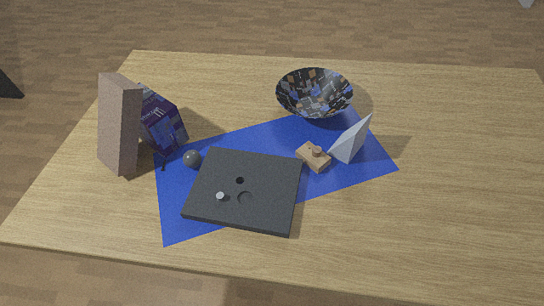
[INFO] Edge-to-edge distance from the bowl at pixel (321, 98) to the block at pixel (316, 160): 4.9 cm
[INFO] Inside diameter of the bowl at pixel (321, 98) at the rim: 18.0 cm
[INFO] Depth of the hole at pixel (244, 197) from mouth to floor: 0.5 cm
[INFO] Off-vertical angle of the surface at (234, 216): 90 deg
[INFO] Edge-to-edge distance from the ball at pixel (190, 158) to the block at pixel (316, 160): 20.3 cm
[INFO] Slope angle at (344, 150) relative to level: 90 deg
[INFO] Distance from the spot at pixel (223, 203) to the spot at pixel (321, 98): 37.4 cm
